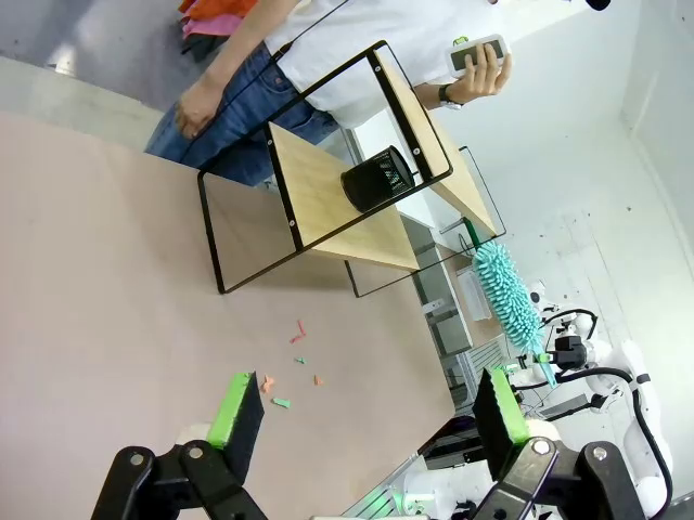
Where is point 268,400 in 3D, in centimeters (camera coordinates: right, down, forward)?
(-11.5, 19.6, 54.3)

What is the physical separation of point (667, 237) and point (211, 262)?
394.4cm

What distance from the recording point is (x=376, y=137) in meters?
1.583

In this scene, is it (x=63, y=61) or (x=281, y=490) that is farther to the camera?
(x=63, y=61)

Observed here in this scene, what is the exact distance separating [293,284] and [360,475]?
368 mm

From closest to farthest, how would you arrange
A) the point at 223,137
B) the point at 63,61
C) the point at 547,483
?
1. the point at 547,483
2. the point at 223,137
3. the point at 63,61

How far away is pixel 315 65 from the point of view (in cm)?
66.7

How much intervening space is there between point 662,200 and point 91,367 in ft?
13.787

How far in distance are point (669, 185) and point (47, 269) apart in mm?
4131

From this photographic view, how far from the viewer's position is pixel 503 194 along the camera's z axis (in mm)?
3766

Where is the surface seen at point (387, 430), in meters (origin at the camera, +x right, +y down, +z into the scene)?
(0.085, 0.343, 0.766)

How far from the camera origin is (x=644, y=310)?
2.910 metres

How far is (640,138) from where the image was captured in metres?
2.883

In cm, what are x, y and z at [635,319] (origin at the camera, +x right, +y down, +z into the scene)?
(270.0, 49.7, 294.9)

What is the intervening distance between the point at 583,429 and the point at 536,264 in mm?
1702

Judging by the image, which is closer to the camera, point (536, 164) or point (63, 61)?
point (63, 61)

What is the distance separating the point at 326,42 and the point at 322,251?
1.331 feet

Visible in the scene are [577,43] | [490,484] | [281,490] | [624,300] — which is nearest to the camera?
[281,490]

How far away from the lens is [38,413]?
0.270 m

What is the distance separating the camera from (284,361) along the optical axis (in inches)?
23.80

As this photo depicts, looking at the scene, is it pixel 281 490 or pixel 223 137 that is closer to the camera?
pixel 281 490

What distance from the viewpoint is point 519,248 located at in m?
3.674

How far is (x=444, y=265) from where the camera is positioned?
209.4 centimetres
